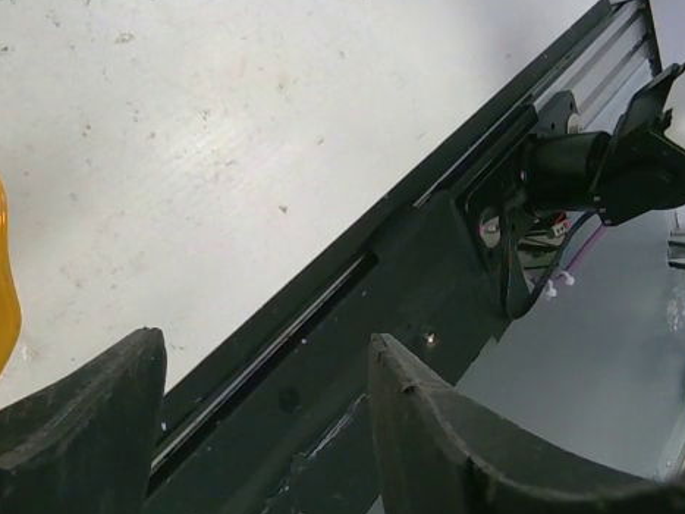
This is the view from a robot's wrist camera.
**Find the depth of the spot at (389, 165).**
about 42.9 centimeters

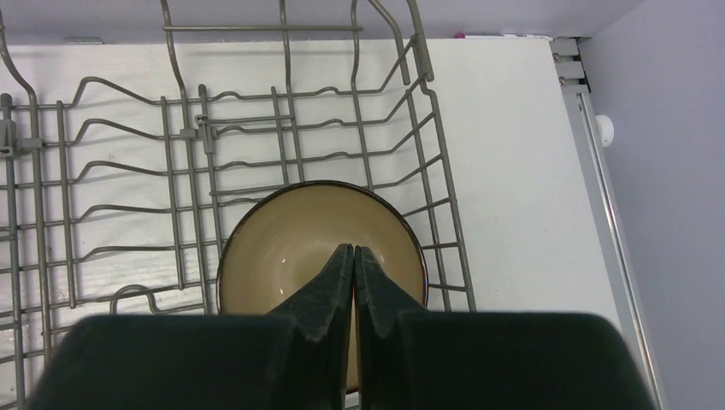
**Find the depth of the spot at (25, 143).**
about 26.1 centimeters

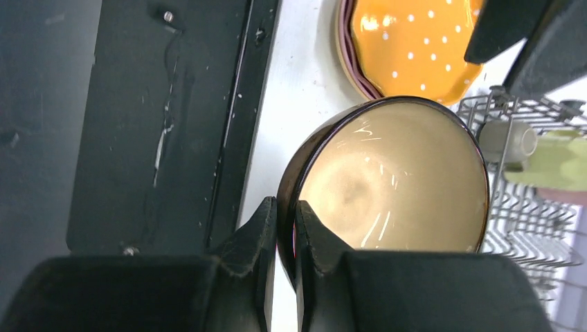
**Find the depth of the spot at (498, 78).**
about 48.0 centimeters

